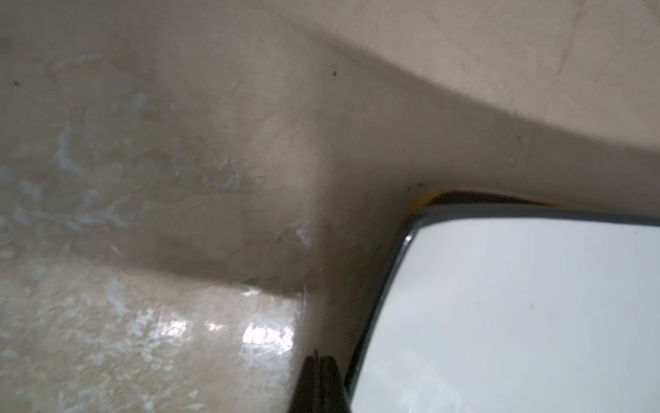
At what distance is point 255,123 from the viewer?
0.291 feet

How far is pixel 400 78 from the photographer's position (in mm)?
98

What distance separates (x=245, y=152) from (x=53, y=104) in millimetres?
49

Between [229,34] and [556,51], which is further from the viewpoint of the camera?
[556,51]

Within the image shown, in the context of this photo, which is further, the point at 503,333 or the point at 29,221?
the point at 503,333

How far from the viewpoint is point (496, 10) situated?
10.2cm

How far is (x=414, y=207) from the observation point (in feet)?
0.372

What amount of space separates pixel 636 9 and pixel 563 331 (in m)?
0.129

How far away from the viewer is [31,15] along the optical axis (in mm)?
67

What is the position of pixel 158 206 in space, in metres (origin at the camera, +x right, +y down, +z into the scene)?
(-0.051, 0.000, 0.087)

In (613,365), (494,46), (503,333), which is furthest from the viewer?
(613,365)

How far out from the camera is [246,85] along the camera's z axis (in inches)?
3.35

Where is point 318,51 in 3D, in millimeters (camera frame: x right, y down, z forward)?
(-4, -43, 88)

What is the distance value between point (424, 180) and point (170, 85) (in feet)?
0.288

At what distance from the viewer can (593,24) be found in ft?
0.379

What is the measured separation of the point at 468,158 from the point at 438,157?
1.4 cm

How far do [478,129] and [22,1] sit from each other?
137 mm

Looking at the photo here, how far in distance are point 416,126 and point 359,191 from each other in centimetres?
2.9

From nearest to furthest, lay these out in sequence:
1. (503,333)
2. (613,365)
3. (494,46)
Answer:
(494,46), (503,333), (613,365)

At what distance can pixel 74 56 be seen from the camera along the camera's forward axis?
0.071 meters

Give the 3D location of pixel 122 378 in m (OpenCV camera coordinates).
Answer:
(-0.071, 0.055, 0.099)

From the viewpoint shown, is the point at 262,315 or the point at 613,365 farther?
the point at 613,365

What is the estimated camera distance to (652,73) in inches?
5.20
